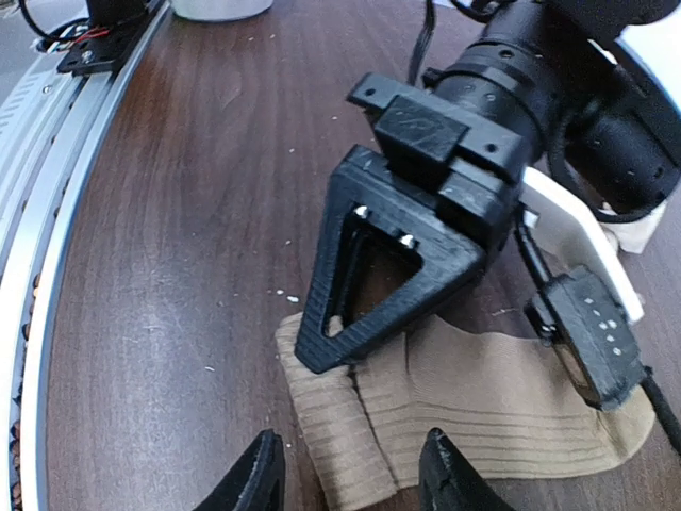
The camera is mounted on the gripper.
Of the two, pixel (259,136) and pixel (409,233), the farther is pixel (259,136).
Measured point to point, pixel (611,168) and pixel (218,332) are 20 centimeters apart.
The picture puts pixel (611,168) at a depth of 14 centimeters.
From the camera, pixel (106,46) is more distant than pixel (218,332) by 9 centimeters.
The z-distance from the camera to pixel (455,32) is 40 centimeters.
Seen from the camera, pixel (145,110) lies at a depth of 22 centimeters.
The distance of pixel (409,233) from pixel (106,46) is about 33 centimeters.
